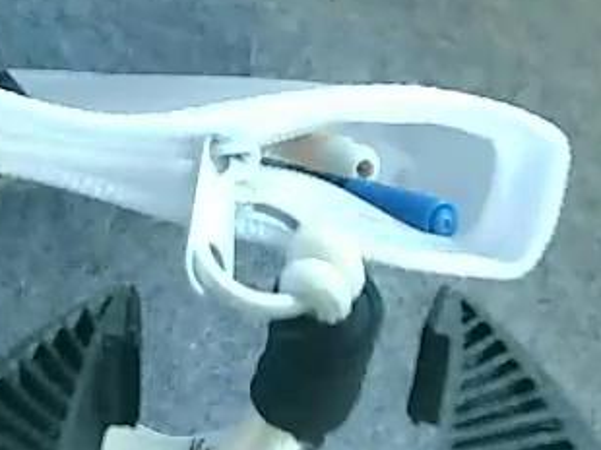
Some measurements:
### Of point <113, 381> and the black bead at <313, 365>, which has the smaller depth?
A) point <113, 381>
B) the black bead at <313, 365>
A

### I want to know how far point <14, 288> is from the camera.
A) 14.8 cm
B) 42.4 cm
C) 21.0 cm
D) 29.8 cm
D

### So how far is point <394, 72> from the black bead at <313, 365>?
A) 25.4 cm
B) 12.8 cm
A

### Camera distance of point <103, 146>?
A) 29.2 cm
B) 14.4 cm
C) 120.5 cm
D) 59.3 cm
B

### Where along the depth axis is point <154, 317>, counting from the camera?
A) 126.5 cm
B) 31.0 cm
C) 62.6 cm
B

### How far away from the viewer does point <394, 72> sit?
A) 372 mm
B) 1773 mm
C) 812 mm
A

